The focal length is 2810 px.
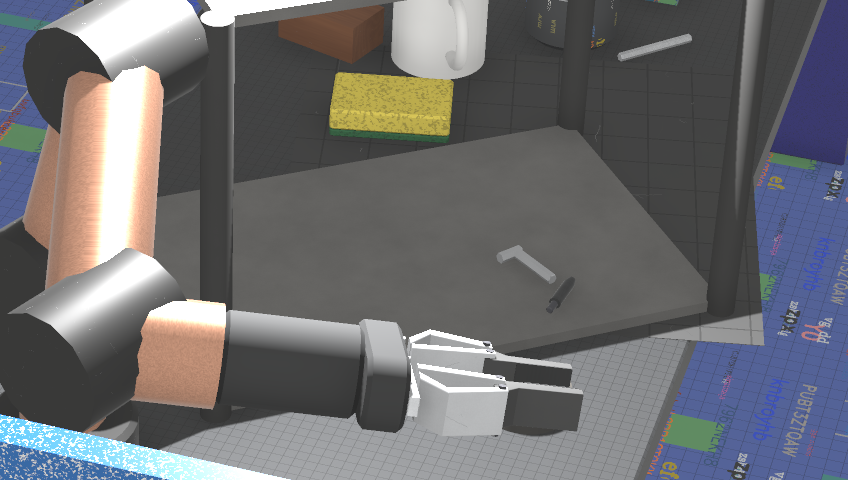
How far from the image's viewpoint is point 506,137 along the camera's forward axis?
2.278 m

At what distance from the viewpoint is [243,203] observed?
7.147ft

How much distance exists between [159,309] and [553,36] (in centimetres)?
92.4

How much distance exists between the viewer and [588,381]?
202.0 cm

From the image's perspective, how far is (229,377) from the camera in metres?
1.547

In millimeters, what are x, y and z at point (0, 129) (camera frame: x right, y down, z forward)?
(-561, -146, 3719)

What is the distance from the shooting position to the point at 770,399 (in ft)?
10.811

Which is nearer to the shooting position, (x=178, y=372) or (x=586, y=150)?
(x=178, y=372)

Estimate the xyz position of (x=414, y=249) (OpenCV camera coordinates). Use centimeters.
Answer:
(-0.7, 0.7, 213.6)

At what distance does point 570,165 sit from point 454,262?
173mm

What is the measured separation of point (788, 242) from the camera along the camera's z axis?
11.737 ft

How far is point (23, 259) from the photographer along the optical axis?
1.789 metres

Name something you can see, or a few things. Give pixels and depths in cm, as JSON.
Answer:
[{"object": "sponge", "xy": [391, 107], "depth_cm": 227.8}, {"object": "mug", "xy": [439, 37], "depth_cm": 234.6}]

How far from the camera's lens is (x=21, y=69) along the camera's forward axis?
3852 millimetres

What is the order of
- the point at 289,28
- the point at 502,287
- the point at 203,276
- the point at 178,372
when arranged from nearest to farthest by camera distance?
1. the point at 178,372
2. the point at 203,276
3. the point at 502,287
4. the point at 289,28

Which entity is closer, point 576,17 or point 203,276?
point 203,276

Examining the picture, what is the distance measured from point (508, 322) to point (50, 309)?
60.3 centimetres

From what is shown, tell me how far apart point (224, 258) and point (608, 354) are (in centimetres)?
32.3
